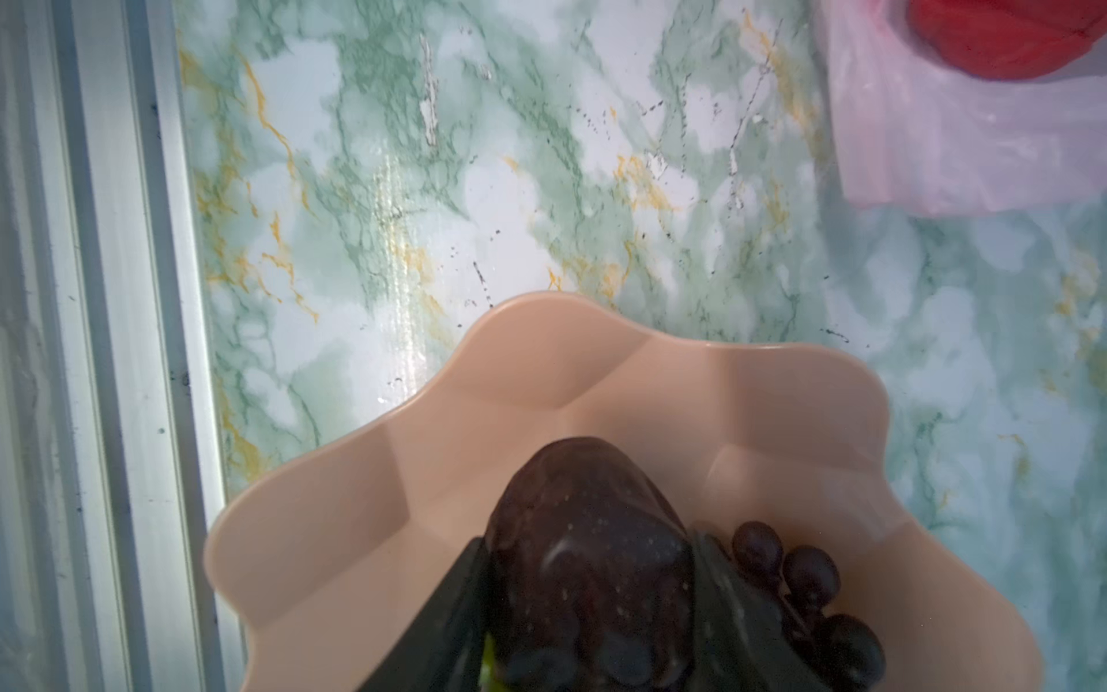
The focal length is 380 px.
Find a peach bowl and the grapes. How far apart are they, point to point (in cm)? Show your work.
Peach bowl: pixel (538, 372), depth ≈ 12.6 cm
Grapes: pixel (809, 575), depth ≈ 13.8 cm
Offset in the image plane ≈ 11.7 cm
Depth offset = 13.8 - 12.6 = 1.2 cm
Total distance = √(offset in the image plane² + depth offset²) = √(11.7² + 1.2²) = 11.8 cm
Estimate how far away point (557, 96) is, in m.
0.17
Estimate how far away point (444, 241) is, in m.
0.17
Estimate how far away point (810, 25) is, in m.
0.18
